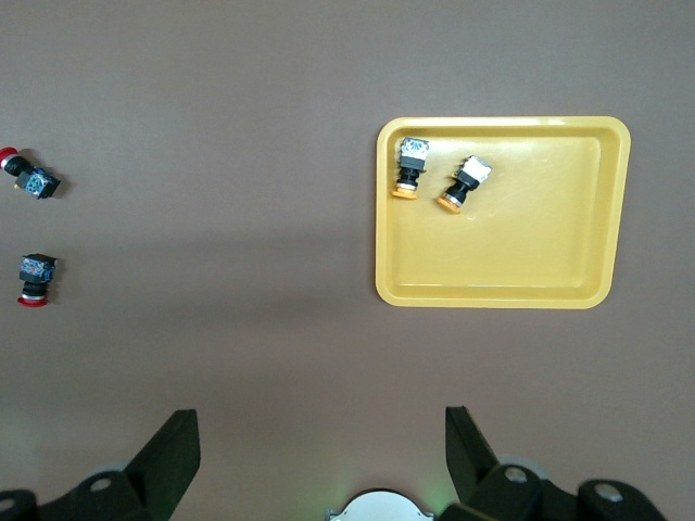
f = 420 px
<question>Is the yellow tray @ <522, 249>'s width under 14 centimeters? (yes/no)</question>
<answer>no</answer>
